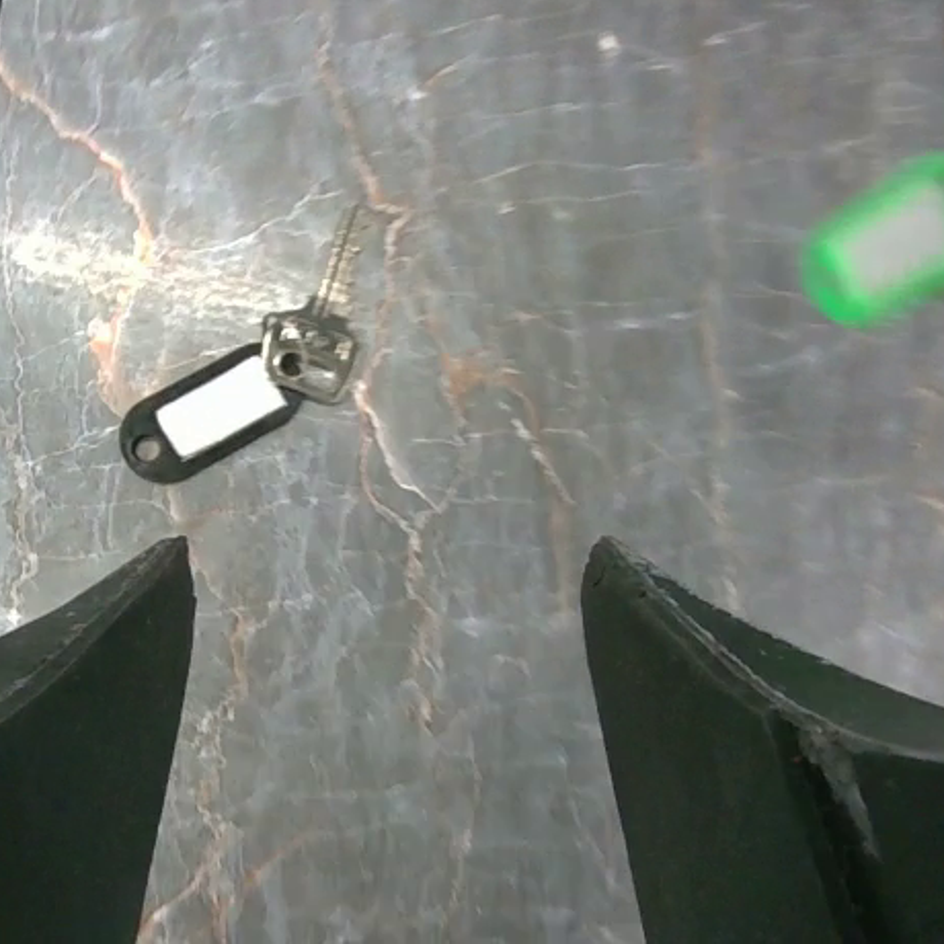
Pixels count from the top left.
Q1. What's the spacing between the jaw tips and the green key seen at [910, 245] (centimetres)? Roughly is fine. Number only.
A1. 11

